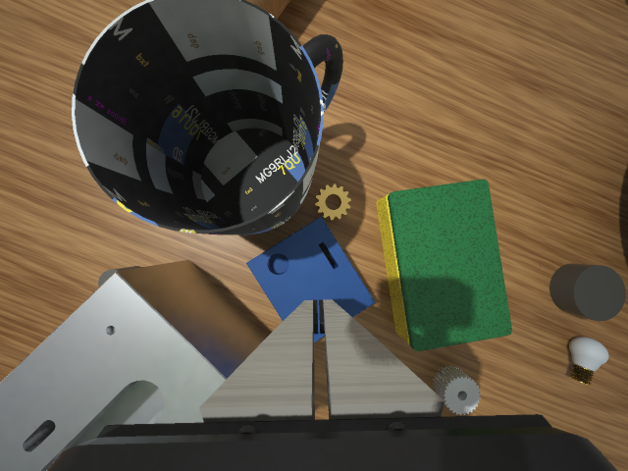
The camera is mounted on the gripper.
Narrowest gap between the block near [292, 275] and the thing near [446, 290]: 1.8 centimeters
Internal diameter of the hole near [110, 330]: 0.4 centimeters
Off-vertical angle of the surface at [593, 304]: 90°
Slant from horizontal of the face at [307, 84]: 90°
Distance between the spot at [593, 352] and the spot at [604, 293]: 4.6 centimeters
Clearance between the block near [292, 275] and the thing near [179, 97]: 1.0 centimeters
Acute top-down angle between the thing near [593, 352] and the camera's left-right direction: 72°
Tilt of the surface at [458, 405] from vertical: 89°
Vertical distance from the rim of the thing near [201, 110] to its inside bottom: 9.7 centimeters
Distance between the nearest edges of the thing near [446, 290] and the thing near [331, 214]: 2.2 centimeters
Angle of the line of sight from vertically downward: 3°
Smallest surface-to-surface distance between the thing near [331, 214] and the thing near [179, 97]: 0.8 centimeters
